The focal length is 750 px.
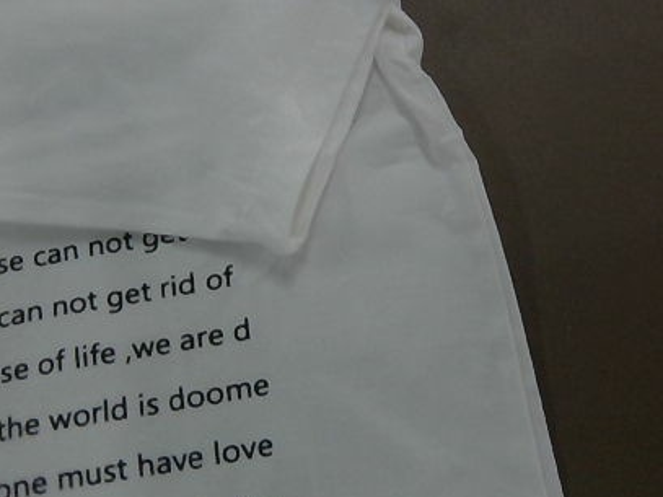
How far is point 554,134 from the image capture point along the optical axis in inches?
12.04

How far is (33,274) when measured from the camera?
1.041 feet

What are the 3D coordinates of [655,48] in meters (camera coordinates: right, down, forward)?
(0.137, -0.084, 0.308)

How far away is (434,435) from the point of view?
286 millimetres

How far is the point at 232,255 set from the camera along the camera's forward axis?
30.9cm

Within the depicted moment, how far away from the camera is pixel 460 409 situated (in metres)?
0.287

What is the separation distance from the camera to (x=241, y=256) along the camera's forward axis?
309 millimetres

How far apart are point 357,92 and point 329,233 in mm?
63

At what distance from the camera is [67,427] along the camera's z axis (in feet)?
0.991

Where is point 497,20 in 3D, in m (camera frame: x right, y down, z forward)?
(0.072, -0.099, 0.319)

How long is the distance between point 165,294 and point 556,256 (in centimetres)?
15.7

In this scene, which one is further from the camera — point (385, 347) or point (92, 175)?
point (92, 175)

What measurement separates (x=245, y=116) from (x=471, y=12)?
108 mm

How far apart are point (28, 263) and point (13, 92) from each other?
7.7 centimetres

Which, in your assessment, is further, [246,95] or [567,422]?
[246,95]

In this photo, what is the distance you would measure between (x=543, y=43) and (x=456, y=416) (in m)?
0.160

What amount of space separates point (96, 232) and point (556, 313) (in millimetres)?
189

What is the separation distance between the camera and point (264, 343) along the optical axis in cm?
29.9

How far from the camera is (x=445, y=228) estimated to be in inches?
11.82

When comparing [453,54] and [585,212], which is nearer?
[585,212]

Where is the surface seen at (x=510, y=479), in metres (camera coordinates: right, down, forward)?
(0.066, 0.085, 0.280)
